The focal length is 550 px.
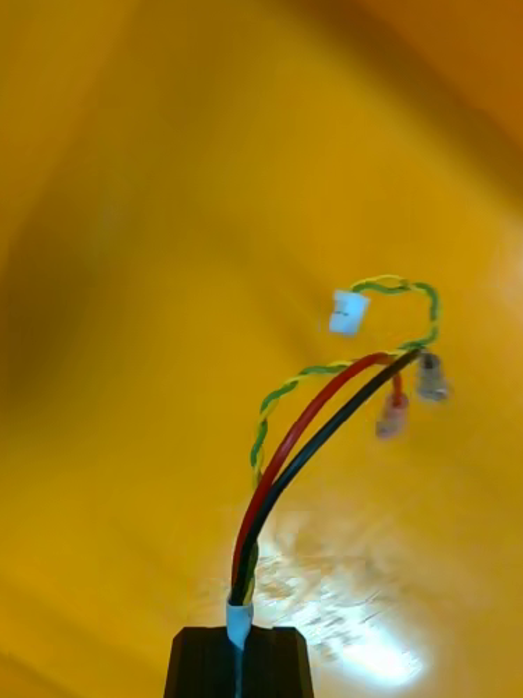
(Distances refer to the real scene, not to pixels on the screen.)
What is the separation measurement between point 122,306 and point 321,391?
0.065m

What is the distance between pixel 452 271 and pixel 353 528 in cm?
9.1

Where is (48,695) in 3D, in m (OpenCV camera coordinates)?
(-0.093, 0.151, 0.227)

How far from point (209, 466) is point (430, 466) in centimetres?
7.2

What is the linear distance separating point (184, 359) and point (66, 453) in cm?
5.6

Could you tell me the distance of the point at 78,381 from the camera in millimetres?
176

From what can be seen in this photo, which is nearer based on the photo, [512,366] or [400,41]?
[400,41]

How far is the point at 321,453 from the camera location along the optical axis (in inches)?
6.98

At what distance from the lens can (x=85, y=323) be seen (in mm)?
168

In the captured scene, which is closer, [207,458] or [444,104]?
[444,104]

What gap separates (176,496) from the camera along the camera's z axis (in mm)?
188

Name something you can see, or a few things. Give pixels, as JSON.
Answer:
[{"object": "cable", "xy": [325, 432]}]

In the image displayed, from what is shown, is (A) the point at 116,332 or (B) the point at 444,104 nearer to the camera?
(B) the point at 444,104

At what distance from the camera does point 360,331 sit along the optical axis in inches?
6.40

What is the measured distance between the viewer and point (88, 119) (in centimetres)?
14.8

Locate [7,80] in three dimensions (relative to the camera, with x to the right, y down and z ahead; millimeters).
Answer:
(-68, -71, 147)

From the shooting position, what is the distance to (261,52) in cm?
14.0

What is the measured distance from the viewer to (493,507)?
17.9 cm
